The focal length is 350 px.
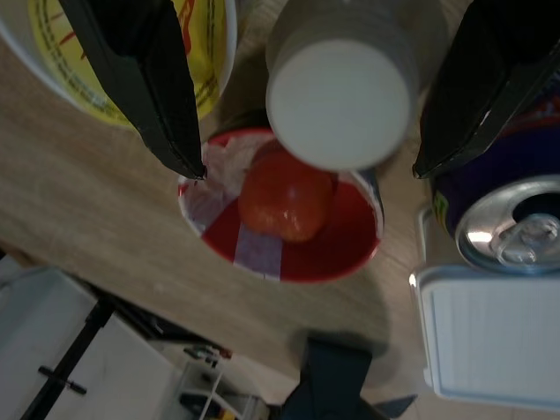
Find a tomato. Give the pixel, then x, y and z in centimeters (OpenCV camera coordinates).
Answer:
[285, 198], at (0.4, -0.8, 23.7)

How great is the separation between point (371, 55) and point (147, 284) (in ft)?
1.623

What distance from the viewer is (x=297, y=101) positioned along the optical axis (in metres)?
0.093

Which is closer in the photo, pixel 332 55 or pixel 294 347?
pixel 332 55

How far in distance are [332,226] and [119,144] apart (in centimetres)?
20.2

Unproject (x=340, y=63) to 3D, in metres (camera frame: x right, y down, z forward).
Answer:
(0.015, -0.036, 0.086)

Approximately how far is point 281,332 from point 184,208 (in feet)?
1.059

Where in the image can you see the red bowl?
[329, 250]

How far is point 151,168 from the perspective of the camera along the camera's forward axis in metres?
0.324

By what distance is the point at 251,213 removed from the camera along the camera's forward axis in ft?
0.828

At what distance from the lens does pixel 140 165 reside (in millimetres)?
324

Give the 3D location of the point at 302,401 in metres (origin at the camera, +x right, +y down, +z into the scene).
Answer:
(0.026, 0.217, 0.392)

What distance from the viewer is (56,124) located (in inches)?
12.41

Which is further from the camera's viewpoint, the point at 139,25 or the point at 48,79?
the point at 48,79

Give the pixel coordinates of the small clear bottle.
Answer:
(342, 92)

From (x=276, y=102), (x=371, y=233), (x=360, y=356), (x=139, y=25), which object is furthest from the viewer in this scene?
(x=360, y=356)

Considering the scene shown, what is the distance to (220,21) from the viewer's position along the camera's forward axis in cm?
12.6

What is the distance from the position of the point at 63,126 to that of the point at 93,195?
88mm

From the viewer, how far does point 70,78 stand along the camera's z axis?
0.137 meters

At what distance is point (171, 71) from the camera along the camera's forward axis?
0.253 ft
